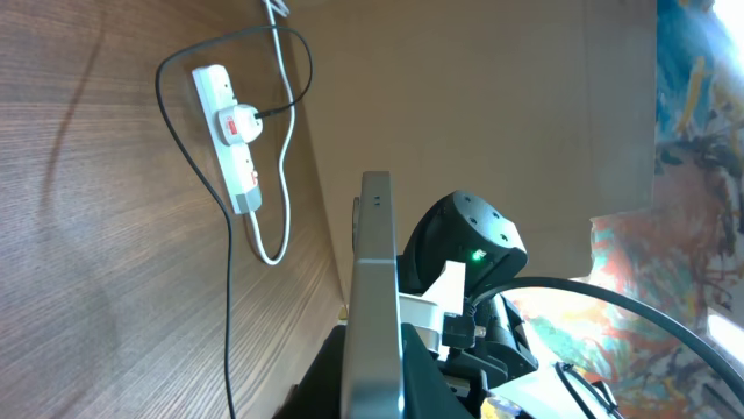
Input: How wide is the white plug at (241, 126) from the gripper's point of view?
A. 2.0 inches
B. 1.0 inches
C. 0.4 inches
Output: A
